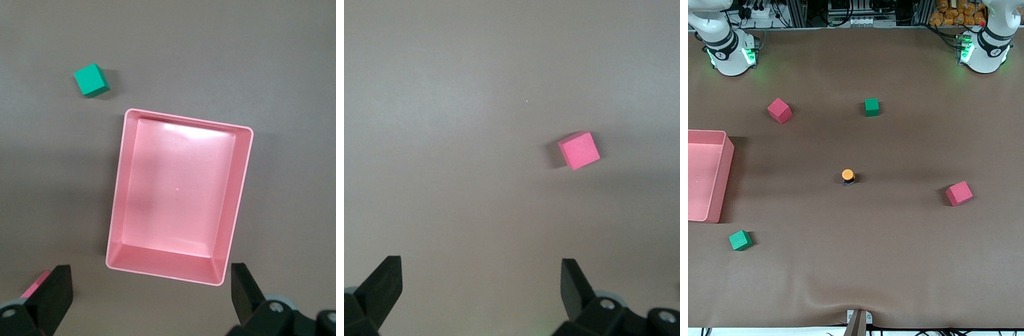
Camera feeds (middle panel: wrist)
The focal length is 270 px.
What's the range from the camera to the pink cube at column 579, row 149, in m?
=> 0.556 metres.
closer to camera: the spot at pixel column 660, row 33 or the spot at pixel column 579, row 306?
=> The spot at pixel column 579, row 306.
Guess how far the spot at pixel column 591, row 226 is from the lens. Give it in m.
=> 0.646 metres.
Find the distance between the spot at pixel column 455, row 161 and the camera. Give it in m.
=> 0.623 metres.
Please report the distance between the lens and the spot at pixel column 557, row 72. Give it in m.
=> 0.587 metres.
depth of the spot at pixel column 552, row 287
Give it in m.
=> 0.675 metres.
